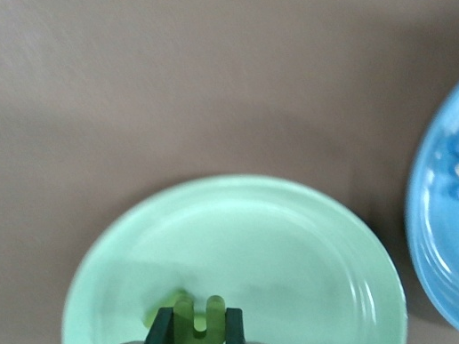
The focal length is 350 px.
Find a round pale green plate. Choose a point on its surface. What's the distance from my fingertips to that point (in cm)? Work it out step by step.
Where the fingertips would meet: pixel (199, 341), depth ≈ 16.4 cm
Round pale green plate: pixel (266, 243), depth ≈ 20.7 cm
Ahead = object depth − fingertip depth = 20.7 − 16.4 = 4.3 cm
Right of the fingertips ≈ 3.8 cm
Down from the fingertips ≈ -4.3 cm
Total distance = √(ahead² + right² + down²) = √(4.3² + 3.8² + (-4.3)²) = 7.2 cm
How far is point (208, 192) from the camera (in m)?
0.181
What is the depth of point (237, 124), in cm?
19.6
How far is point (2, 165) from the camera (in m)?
0.194
